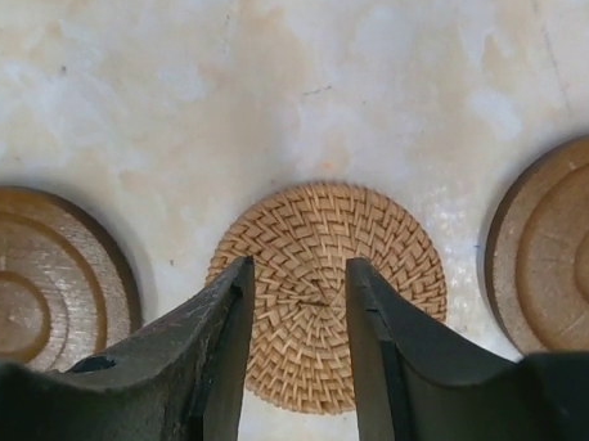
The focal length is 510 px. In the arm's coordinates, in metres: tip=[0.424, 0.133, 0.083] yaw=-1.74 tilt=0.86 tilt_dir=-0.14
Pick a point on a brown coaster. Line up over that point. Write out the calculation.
Brown coaster: pixel (302, 232)
Spot straight below the gripper: (306, 246)
Error right in the image ≈ -0.001 m
Error up in the image ≈ 0.006 m
Image right, in the arm's axes = (cos(yaw), sin(yaw)) = (cos(-1.74), sin(-1.74)) = (-0.168, -0.986)
Image up, in the arm's axes = (-sin(yaw), cos(yaw)) = (0.986, -0.168)
Move = error right * image right + error up * image up = -0.001 * (-0.168, -0.986) + 0.006 * (0.986, -0.168) = (0.006, 0.000) m
Goal = tip + move = (0.424, 0.133) + (0.006, 0.000) = (0.430, 0.133) m
Length of the move = sqrt(0.006^2 + 0.000^2) = 0.006 m
Lined up before the move (within 0.02 m)? 0.006 < 0.02, so yes
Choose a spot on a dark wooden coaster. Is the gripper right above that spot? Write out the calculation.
Dark wooden coaster: pixel (13, 277)
Spot straight below the gripper: (306, 246)
Error right in the image ≈ -0.117 m
Error up in the image ≈ -0.013 m
Image right, in the arm's axes = (cos(yaw), sin(yaw)) = (cos(-1.74), sin(-1.74)) = (-0.168, -0.986)
Image up, in the arm's axes = (-sin(yaw), cos(yaw)) = (0.986, -0.168)
Move = error right * image right + error up * image up = -0.117 * (-0.168, -0.986) + (-0.013) * (0.986, -0.168) = (0.007, 0.118) m
Goal = tip + move = (0.424, 0.133) + (0.007, 0.118) = (0.431, 0.251) m
Length of the move = sqrt(0.007^2 + 0.118^2) = 0.118 m
Lined up (within 0.02 m)? 0.118 >= 0.02, so no
